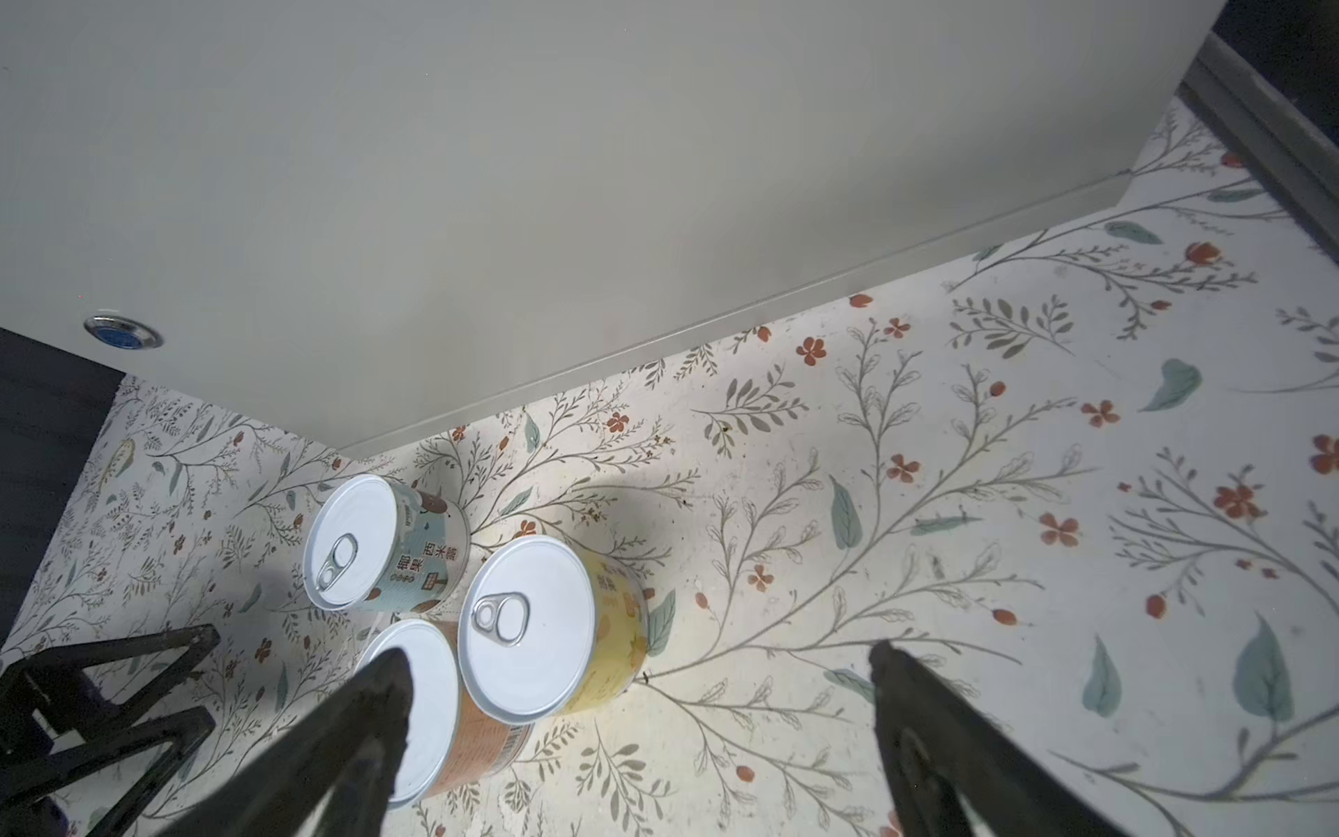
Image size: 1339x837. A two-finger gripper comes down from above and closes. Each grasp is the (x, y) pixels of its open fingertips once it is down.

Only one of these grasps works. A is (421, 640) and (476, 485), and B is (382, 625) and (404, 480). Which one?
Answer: B

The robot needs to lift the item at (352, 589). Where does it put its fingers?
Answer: [[365, 627], [416, 477]]

